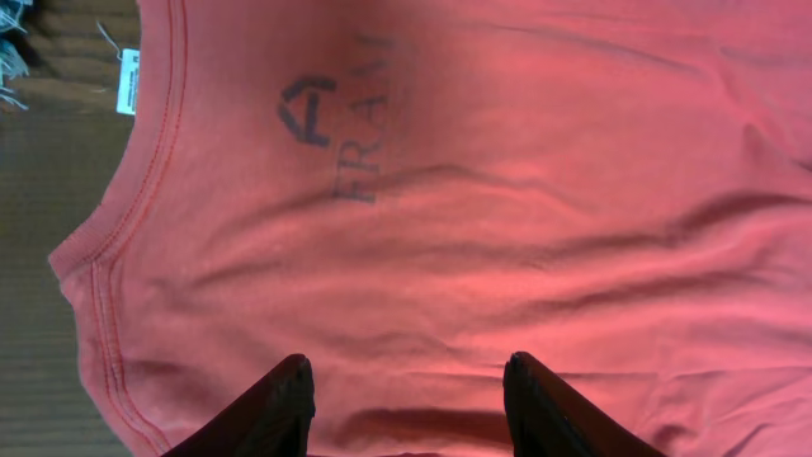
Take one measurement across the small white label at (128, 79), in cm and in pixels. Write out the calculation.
Real size ~ 3.2 cm
Opposite edges: (125, 113), (132, 50)
Size in the image = sqrt((132 - 125)**2 + (113 - 50)**2) = 63 px
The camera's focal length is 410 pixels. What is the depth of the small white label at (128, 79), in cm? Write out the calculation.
Distance from the camera = focal length * real size / size in the image = 410 * 3.2 / 63 = 20.8 cm
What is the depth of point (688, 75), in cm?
25.4
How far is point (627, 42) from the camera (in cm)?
24.7
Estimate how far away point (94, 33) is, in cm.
20.3
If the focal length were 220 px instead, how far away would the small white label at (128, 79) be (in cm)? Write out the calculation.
Distance from the camera = focal length * real size / size in the image = 220 * 3.2 / 63 = 11.2 cm
